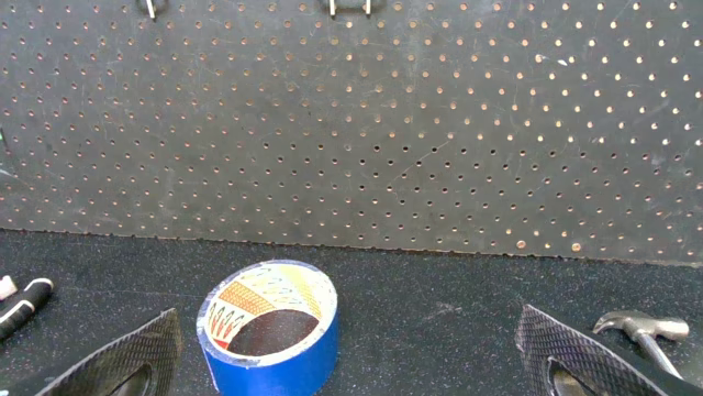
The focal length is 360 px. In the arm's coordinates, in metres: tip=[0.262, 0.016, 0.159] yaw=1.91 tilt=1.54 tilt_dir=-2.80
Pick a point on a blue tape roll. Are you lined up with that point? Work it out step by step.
Blue tape roll: pixel (269, 328)
Going straight down, the gripper lands: below the image
Error right in the image ≈ -0.065 m
Error up in the image ≈ 0.120 m
Image right, in the arm's axes = (cos(yaw), sin(yaw)) = (cos(1.91), sin(1.91)) = (-0.333, 0.943)
Image up, in the arm's axes = (-sin(yaw), cos(yaw)) = (-0.943, -0.333)
Move = error right * image right + error up * image up = -0.065 * (-0.333, 0.943) + 0.120 * (-0.943, -0.333) = (-0.092, -0.101) m
Target = tip + move = (0.262, 0.016) + (-0.092, -0.101) = (0.170, -0.085) m
Distance to move = sqrt((-0.092)^2 + (-0.101)^2) = 0.137 m
Lined up (within 0.02 m)? 0.137 >= 0.02, so no
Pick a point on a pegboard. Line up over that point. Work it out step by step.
Pegboard: pixel (441, 131)
Going straight down, the gripper lands: below the image
Error right in the image ≈ 0.075 m
Error up in the image ≈ 0.230 m
Image right, in the arm's axes = (cos(yaw), sin(yaw)) = (cos(1.91), sin(1.91)) = (-0.333, 0.943)
Image up, in the arm's axes = (-sin(yaw), cos(yaw)) = (-0.943, -0.333)
Move = error right * image right + error up * image up = 0.075 * (-0.333, 0.943) + 0.230 * (-0.943, -0.333) = (-0.242, -0.006) m
Target = tip + move = (0.262, 0.016) + (-0.242, -0.006) = (0.020, 0.010) m
Distance to move = sqrt((-0.242)^2 + (-0.006)^2) = 0.242 m
Lined up already (within 0.02 m)? 0.242 >= 0.02, so no
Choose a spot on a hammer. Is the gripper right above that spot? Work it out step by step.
Hammer: pixel (644, 328)
Going straight down, the gripper lands: below the image
Error right in the image ≈ 0.209 m
Error up in the image ≈ 0.108 m
Image right, in the arm's axes = (cos(yaw), sin(yaw)) = (cos(1.91), sin(1.91)) = (-0.333, 0.943)
Image up, in the arm's axes = (-sin(yaw), cos(yaw)) = (-0.943, -0.333)
Move = error right * image right + error up * image up = 0.209 * (-0.333, 0.943) + 0.108 * (-0.943, -0.333) = (-0.171, 0.161) m
Target = tip + move = (0.262, 0.016) + (-0.171, 0.161) = (0.091, 0.177) m
Distance to move = sqrt((-0.171)^2 + 0.161^2) = 0.235 m
Lined up (within 0.02 m)? 0.235 >= 0.02, so no
